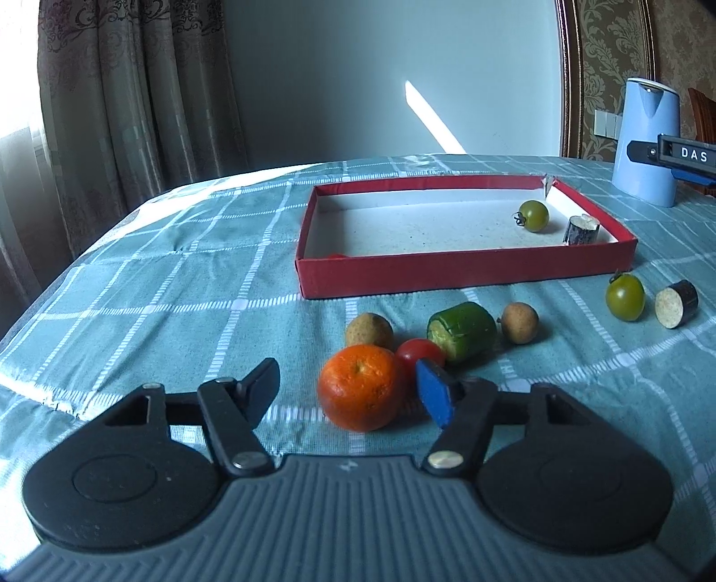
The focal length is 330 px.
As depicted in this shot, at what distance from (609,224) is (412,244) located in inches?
8.68

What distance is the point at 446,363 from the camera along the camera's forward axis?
7.16 inches

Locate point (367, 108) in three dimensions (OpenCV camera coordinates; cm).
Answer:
(6.8, -63.0, 108.3)

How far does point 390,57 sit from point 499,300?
1.08 meters

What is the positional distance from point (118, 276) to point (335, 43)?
1.09m

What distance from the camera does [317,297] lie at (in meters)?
0.25

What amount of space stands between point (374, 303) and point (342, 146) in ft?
3.54

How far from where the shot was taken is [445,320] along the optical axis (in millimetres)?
179

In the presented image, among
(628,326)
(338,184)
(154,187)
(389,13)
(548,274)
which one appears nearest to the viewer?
(628,326)

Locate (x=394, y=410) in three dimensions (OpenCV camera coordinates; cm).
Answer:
(2.1, 5.8, 14.5)

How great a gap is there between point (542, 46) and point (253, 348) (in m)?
1.24

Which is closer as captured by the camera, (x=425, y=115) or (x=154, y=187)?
(x=154, y=187)

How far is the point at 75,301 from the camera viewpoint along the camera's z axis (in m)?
0.28

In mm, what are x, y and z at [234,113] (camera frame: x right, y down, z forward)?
(-457, -679, 1156)

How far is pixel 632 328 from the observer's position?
0.592 feet

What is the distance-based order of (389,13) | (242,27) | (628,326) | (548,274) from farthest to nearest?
(242,27), (389,13), (548,274), (628,326)

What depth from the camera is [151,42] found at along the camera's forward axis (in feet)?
2.19

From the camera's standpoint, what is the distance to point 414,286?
0.24 metres

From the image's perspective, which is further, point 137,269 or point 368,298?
point 137,269

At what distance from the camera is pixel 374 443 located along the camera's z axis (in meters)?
0.14

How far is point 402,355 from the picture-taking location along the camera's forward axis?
168 millimetres

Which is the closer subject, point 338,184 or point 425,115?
point 338,184

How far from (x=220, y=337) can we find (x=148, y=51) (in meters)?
1.00
